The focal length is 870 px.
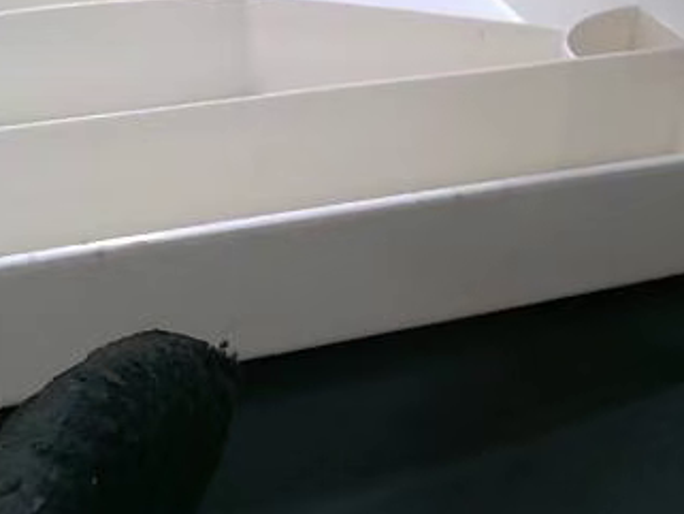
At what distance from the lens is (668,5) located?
261 mm

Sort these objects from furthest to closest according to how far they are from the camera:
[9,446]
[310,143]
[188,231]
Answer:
1. [310,143]
2. [188,231]
3. [9,446]

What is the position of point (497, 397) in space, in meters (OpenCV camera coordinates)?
(0.029, 0.026, 0.159)

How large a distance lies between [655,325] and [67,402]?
131 mm

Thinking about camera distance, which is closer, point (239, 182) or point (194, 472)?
point (194, 472)

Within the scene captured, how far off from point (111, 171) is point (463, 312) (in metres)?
0.08

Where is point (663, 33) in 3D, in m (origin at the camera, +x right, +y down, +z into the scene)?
(0.088, -0.061, 0.233)

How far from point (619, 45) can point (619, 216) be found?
0.09 metres

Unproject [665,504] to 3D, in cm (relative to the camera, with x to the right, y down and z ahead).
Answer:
(5.4, 4.2, 14.1)

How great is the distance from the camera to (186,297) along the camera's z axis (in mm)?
150

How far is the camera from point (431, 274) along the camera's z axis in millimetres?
163

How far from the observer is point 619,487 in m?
0.14

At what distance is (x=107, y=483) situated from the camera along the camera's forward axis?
0.232 ft

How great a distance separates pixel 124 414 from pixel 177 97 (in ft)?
0.53

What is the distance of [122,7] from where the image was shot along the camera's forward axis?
0.22 meters

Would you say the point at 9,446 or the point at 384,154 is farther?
the point at 384,154

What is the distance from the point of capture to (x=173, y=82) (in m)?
0.23

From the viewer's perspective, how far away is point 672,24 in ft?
0.85

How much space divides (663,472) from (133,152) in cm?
11.8

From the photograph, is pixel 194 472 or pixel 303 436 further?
pixel 303 436

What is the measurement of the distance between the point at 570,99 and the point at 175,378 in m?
0.14

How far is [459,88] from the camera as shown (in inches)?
7.44

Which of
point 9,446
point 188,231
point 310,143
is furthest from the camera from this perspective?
point 310,143
